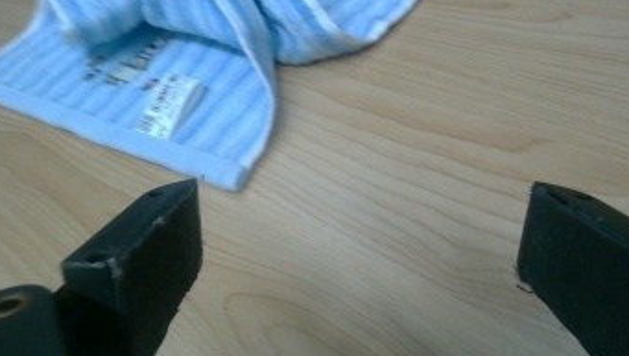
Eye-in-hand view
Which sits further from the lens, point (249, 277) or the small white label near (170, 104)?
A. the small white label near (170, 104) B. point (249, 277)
A. the small white label near (170, 104)
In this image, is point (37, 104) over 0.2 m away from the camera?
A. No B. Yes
B. Yes
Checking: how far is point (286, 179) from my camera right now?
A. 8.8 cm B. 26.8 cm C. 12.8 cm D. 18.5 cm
D. 18.5 cm
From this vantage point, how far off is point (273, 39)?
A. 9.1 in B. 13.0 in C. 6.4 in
A. 9.1 in
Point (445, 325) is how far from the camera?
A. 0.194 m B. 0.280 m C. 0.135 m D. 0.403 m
C. 0.135 m
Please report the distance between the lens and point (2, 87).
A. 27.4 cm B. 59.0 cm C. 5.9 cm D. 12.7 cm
A. 27.4 cm
